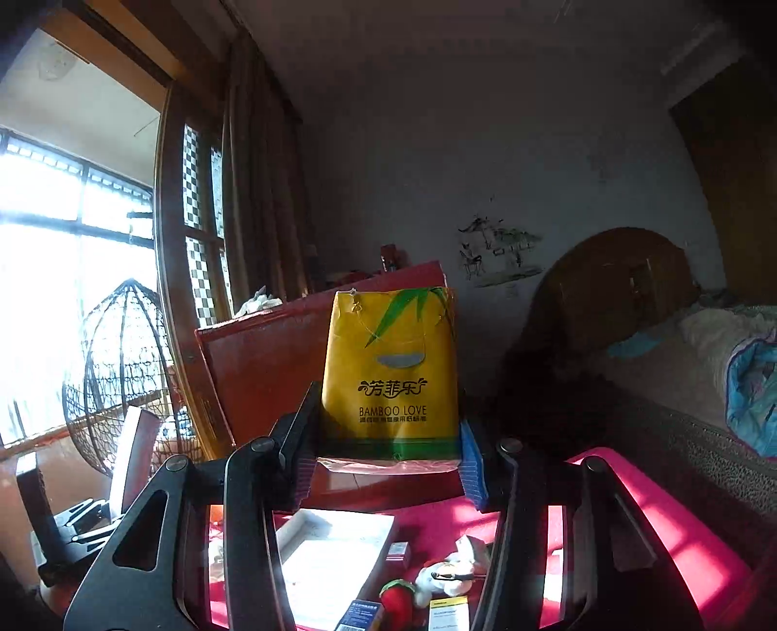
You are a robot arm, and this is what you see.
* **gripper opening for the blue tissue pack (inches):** blue tissue pack not found
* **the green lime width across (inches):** not in view
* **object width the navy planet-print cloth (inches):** not found
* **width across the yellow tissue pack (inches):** 1.9
